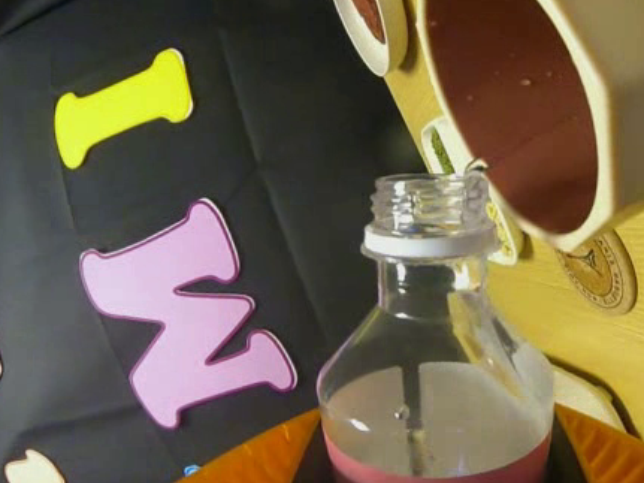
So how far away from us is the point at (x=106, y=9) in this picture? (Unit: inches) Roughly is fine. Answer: Approximately 33 inches.
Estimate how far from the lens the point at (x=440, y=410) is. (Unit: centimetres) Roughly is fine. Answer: Looks like 10 centimetres.
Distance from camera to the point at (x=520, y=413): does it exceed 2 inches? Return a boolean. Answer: true
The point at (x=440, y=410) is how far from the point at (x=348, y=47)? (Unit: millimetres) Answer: About 784 millimetres, straight-line.
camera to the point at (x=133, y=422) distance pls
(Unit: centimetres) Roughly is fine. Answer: 75 centimetres, roughly.
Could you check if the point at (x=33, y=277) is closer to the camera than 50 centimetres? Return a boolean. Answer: false
